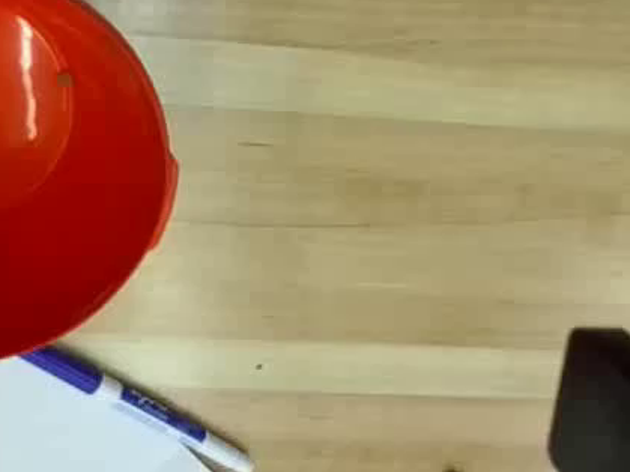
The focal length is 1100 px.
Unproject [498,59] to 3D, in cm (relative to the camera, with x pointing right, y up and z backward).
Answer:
(7.2, 7.2, -48.0)

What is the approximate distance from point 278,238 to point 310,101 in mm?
61

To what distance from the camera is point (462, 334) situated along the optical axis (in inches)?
20.90

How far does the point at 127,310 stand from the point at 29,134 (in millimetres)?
93

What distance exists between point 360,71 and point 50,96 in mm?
127

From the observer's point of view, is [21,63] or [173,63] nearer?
[21,63]

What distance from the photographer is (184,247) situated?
0.467 metres

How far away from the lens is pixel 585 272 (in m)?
0.540

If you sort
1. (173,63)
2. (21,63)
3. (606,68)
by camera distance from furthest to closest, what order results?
(606,68), (173,63), (21,63)

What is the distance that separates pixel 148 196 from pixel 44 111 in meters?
0.074

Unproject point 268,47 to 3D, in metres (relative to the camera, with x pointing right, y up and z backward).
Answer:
(-0.019, 0.075, -0.444)

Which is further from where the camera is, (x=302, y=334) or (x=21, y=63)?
(x=302, y=334)

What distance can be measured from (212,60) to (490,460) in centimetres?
25.0

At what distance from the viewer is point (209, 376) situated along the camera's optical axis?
0.496 meters

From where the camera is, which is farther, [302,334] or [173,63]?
[302,334]

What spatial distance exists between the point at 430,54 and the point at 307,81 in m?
0.051

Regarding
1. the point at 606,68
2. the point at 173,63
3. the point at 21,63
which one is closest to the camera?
the point at 21,63

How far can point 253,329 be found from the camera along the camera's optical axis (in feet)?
1.620

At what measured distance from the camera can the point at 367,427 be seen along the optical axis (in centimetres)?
53.5

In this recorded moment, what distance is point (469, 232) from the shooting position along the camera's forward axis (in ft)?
1.676

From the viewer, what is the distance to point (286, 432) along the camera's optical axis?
0.521 metres

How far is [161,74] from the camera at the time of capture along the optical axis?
0.433 meters

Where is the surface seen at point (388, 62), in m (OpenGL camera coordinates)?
(0.028, 0.070, -0.464)
